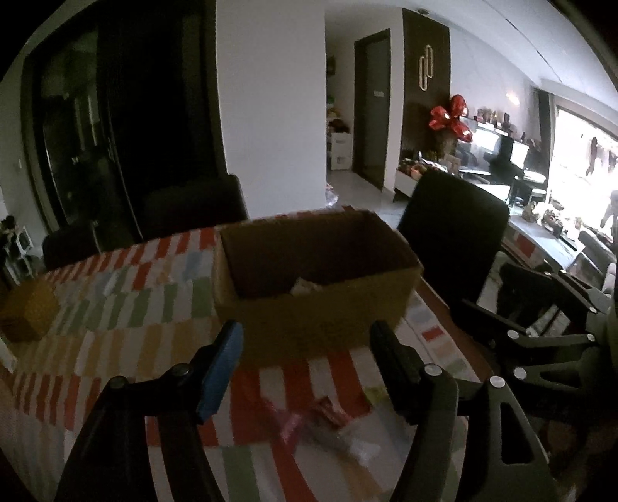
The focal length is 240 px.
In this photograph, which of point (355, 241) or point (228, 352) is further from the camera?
point (355, 241)

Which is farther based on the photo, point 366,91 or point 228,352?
point 366,91

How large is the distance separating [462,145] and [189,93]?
3.050 metres

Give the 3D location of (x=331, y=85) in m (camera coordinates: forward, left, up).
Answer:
(3.264, -0.446, 3.078)

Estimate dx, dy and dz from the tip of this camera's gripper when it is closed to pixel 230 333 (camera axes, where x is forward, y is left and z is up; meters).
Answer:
(-0.028, 0.035, 0.002)

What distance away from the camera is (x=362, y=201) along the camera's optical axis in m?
2.552

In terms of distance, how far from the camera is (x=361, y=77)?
2545mm

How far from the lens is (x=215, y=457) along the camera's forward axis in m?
0.202

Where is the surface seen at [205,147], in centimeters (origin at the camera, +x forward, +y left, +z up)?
(124.8, 61.9, 70.9)

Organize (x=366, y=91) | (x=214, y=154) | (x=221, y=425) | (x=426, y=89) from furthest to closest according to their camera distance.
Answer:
(x=366, y=91)
(x=426, y=89)
(x=214, y=154)
(x=221, y=425)

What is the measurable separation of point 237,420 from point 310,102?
1434 mm

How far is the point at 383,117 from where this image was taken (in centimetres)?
245.1

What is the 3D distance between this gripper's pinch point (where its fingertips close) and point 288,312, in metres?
0.108

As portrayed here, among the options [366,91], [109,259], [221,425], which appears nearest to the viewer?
[221,425]

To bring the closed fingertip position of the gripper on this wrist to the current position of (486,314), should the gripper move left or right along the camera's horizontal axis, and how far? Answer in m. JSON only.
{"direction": "right", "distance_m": 0.099}

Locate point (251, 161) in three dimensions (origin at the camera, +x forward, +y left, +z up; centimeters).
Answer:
(126.8, 31.7, 58.7)

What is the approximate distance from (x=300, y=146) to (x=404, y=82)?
1.603 metres

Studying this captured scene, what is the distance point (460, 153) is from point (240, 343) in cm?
339.1

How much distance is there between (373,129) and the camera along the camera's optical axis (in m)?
2.769

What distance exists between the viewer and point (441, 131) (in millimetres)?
2020

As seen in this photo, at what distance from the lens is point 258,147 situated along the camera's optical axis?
1.227m

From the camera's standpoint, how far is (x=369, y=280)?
0.767 feet

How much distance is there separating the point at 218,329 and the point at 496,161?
4.036m

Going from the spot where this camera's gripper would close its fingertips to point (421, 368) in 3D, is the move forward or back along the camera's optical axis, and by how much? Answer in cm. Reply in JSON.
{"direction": "back", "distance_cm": 5.5}

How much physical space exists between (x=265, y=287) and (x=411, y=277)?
0.242 meters

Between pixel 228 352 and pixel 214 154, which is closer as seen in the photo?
pixel 228 352

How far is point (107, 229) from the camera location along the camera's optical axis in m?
1.299
